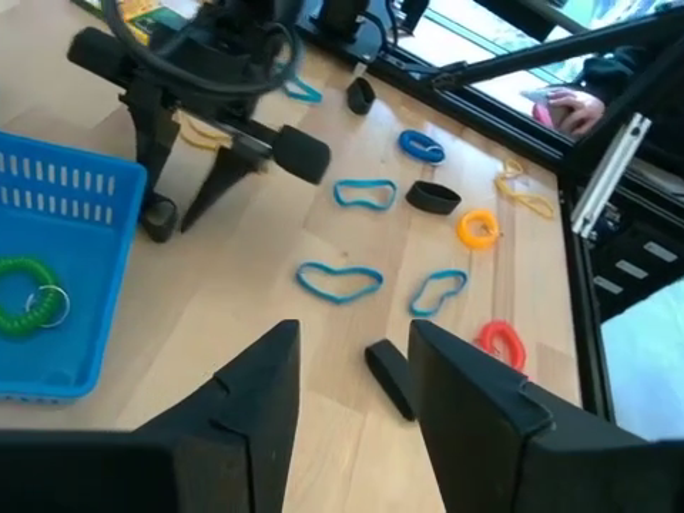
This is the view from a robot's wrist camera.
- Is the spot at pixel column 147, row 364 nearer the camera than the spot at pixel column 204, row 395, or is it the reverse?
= spot at pixel column 204, row 395
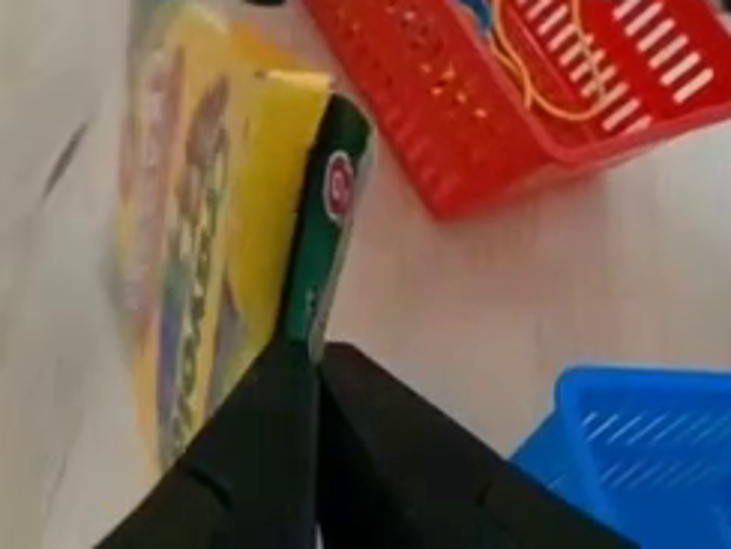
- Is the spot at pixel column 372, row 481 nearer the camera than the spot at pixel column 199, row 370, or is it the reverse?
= spot at pixel column 372, row 481
